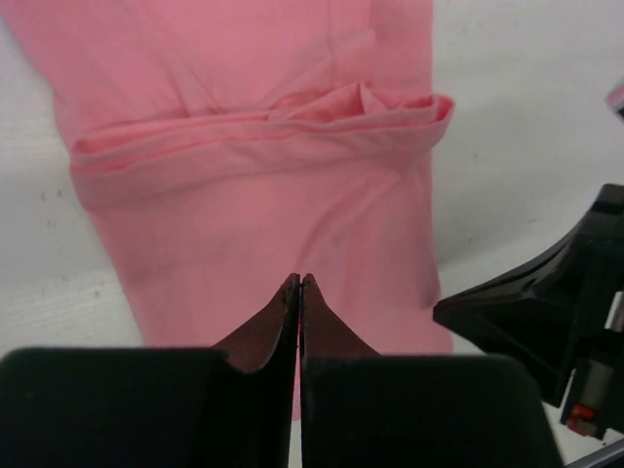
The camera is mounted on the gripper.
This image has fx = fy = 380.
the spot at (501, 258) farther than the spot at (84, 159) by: 11.1cm
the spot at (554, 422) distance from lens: 37.3cm
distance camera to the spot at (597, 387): 15.4cm
